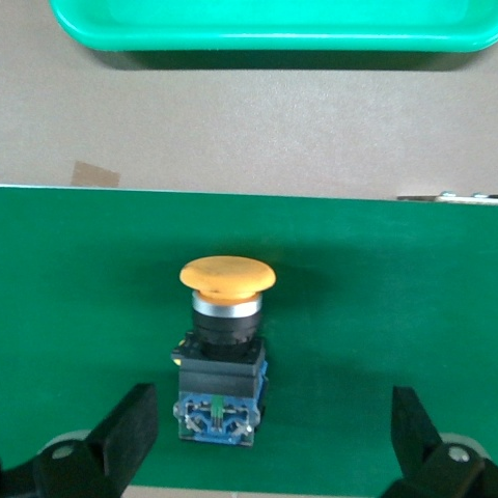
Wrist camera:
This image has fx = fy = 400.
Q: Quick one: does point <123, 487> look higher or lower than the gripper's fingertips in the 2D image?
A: lower
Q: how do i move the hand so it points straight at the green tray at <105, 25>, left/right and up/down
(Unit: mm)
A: left by 99; up by 177
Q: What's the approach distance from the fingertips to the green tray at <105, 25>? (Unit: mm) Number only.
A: 79
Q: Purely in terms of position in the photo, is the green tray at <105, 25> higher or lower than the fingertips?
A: higher
